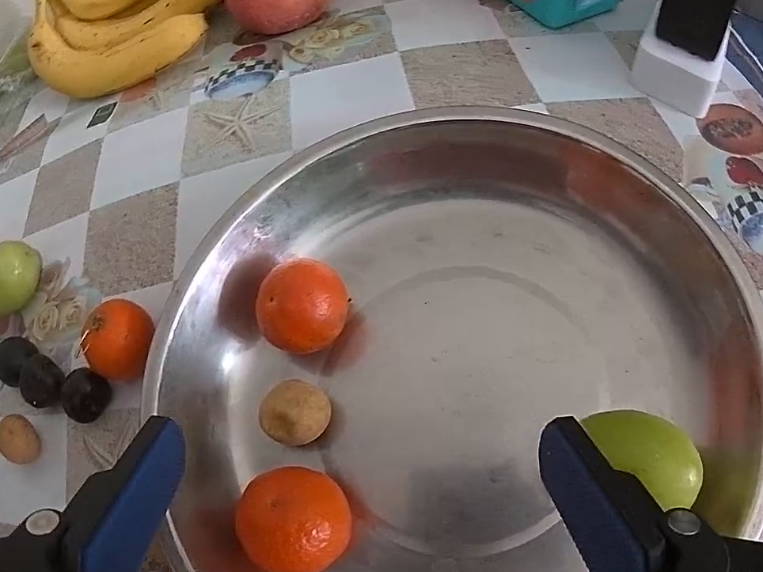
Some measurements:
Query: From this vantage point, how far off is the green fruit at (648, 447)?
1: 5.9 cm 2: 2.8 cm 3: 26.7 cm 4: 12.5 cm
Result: 4
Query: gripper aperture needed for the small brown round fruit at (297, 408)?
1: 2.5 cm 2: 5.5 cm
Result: 1
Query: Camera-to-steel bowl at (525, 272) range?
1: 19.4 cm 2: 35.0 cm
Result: 1
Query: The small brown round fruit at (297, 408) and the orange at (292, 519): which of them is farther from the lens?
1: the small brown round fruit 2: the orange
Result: 1
